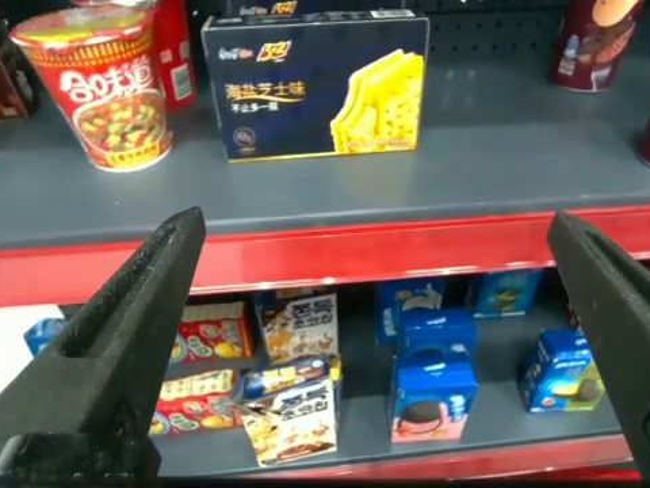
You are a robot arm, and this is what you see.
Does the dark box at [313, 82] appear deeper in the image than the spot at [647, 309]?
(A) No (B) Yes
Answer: (B)
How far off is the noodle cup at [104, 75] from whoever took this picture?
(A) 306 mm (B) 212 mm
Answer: (A)
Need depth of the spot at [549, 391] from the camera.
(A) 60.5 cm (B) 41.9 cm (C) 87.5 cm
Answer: (A)
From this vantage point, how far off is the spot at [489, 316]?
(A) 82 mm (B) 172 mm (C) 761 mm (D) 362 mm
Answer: (C)
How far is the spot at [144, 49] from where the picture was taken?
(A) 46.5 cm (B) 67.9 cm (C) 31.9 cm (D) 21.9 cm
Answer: (C)
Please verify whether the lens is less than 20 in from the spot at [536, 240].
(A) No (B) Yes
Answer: (B)
